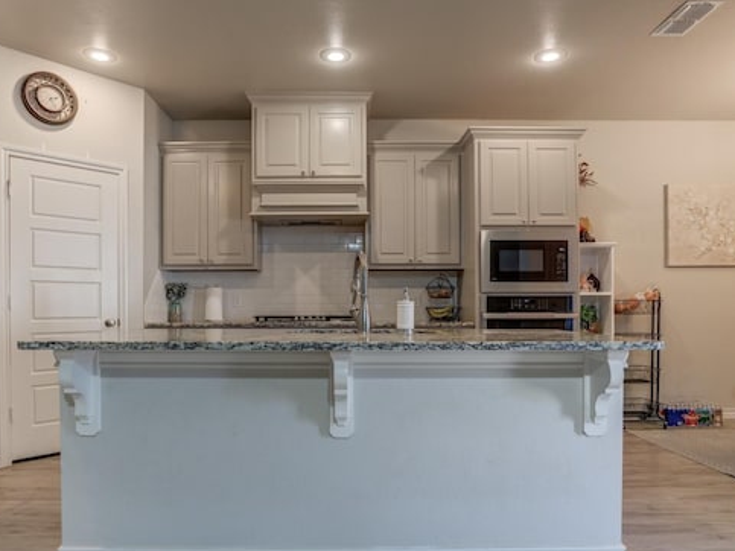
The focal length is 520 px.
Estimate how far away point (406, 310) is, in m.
2.16
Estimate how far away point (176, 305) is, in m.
4.46
